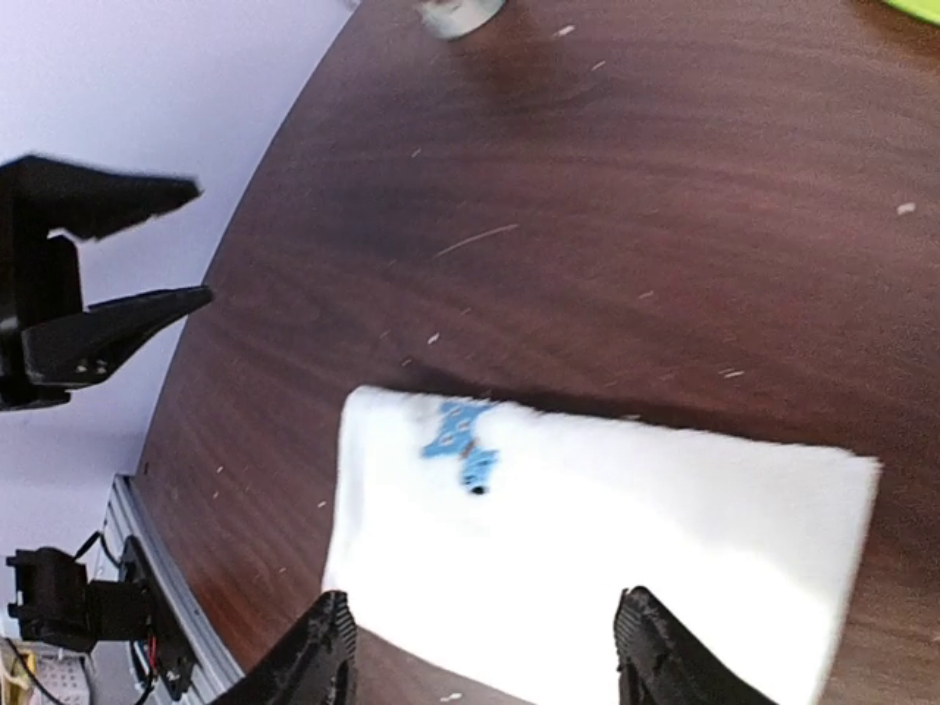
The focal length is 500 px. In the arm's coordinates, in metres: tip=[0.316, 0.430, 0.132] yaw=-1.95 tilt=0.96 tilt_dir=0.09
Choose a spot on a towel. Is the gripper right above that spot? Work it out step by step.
Towel: at (494, 525)
Going straight down, the gripper lands at: (632, 579)
Gap right in the picture ≈ -0.059 m
Gap up in the picture ≈ 0.026 m
Picture right, in the arm's axes = (cos(yaw), sin(yaw)) = (cos(-1.95), sin(-1.95)) = (-0.370, -0.929)
Picture up, in the arm's axes = (-sin(yaw), cos(yaw)) = (0.929, -0.370)
Move = gap right × picture right + gap up × picture up = -0.059 × (-0.370, -0.929) + 0.026 × (0.929, -0.370) = (0.046, 0.045) m
New position = tip + move = (0.316, 0.430) + (0.046, 0.045) = (0.362, 0.475) m
Length of the move = √(0.046² + 0.045²) = 0.064 m
Lined up (within 0.02 m)? 0.064 ≥ 0.02, so no
